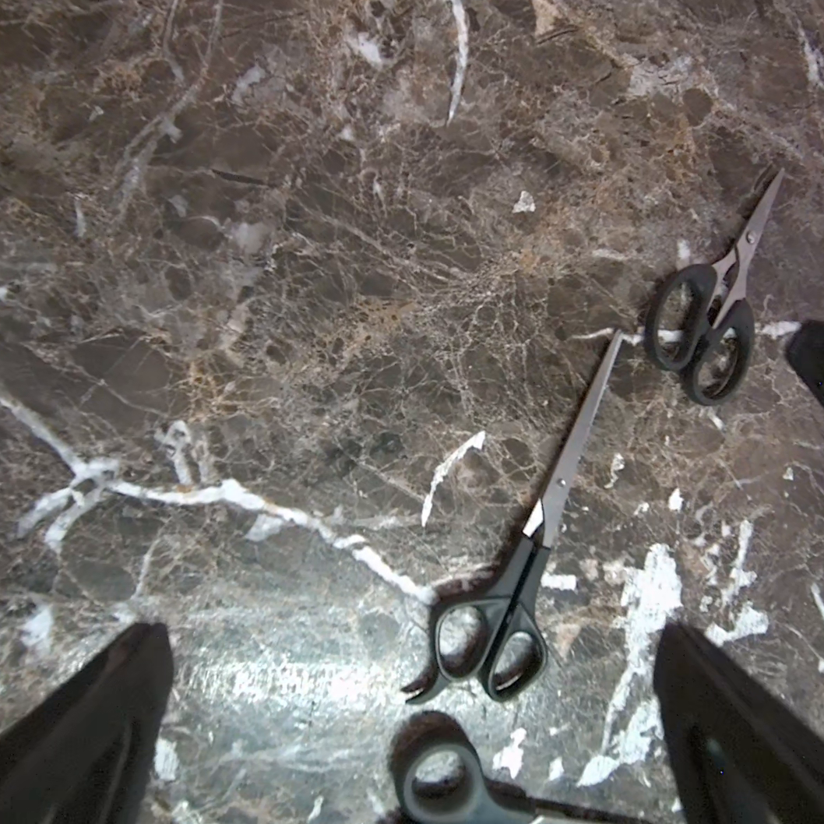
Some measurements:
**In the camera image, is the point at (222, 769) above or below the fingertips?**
below

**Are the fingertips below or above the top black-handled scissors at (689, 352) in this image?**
below

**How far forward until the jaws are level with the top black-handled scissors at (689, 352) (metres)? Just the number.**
0.147

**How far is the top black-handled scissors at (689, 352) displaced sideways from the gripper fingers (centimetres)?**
right 12.4

